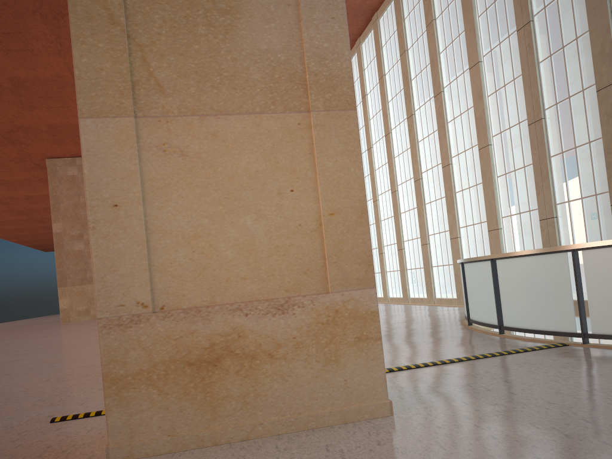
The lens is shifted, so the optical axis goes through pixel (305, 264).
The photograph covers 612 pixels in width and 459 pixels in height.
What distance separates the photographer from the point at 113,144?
5501 millimetres

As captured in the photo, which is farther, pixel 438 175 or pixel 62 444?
pixel 438 175

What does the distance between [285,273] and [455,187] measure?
20.8m

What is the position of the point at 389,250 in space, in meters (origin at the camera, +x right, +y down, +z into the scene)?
(5.33, -0.86, 33.79)

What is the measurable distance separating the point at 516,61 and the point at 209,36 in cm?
1744

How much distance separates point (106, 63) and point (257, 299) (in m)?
2.94

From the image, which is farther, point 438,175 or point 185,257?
point 438,175

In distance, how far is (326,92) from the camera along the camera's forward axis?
6.05m

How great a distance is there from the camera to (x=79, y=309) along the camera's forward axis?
182 ft

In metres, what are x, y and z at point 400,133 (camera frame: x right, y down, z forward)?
(5.44, -7.50, 30.38)

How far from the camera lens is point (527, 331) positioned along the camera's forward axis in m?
10.5

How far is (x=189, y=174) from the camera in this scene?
569 centimetres

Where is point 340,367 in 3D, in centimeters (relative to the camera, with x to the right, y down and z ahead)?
(39, 116, 591)

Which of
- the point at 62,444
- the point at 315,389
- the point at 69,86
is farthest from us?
the point at 69,86

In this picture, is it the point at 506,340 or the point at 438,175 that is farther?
the point at 438,175

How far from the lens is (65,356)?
17291 mm

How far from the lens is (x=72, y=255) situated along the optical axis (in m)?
55.8

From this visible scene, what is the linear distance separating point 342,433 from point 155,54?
4.48m

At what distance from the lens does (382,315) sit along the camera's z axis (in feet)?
67.7

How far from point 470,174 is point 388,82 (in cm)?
1060

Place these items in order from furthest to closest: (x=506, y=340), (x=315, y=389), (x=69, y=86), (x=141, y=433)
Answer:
1. (x=69, y=86)
2. (x=506, y=340)
3. (x=315, y=389)
4. (x=141, y=433)

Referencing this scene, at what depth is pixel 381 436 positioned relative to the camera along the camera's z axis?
525 cm

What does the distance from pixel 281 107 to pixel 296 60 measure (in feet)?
1.92
